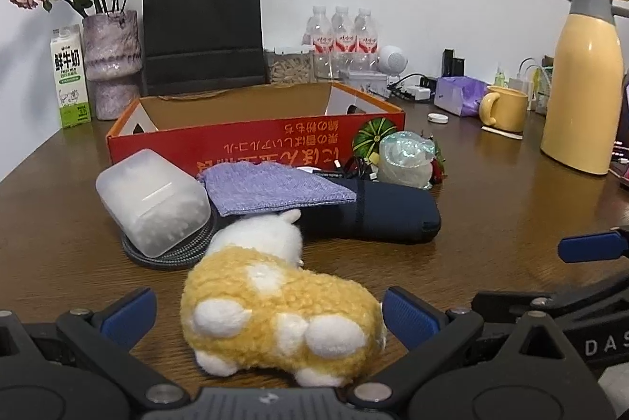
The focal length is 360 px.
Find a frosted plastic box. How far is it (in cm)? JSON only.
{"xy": [151, 200], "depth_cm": 24.9}
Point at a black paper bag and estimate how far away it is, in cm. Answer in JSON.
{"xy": [202, 26], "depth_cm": 68.8}
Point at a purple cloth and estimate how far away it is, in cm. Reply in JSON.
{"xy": [273, 187], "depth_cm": 27.5}
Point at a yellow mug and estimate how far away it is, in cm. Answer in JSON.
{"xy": [504, 112], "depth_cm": 58.6}
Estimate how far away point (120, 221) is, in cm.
25.1
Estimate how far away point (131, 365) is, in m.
0.07
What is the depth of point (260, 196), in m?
0.26
